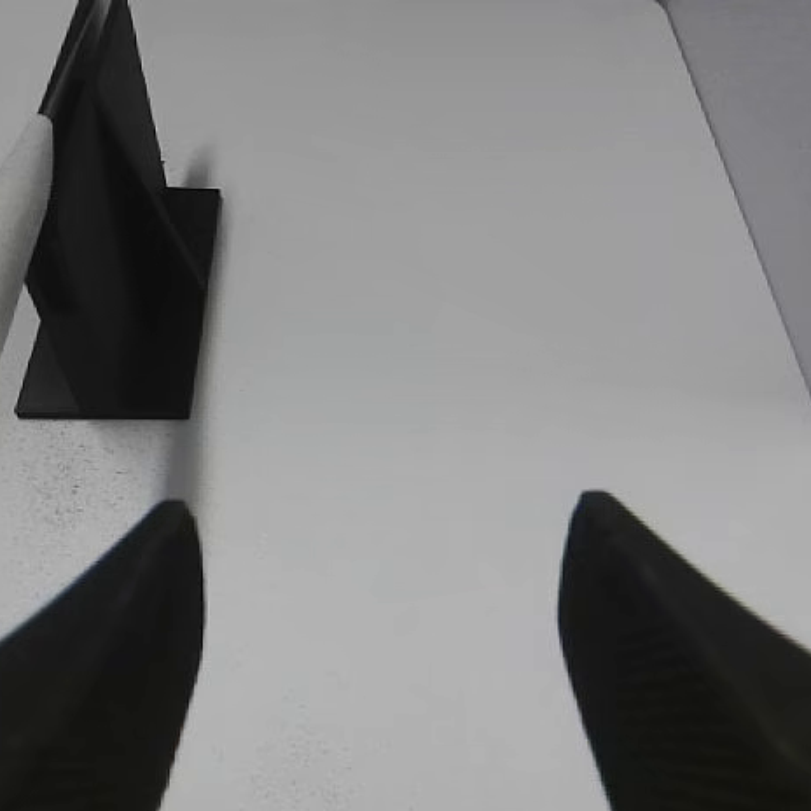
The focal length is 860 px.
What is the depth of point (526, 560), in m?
0.371
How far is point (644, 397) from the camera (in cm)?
42.3
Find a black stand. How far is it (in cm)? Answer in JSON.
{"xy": [119, 271], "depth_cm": 38.4}
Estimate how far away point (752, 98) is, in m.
0.491
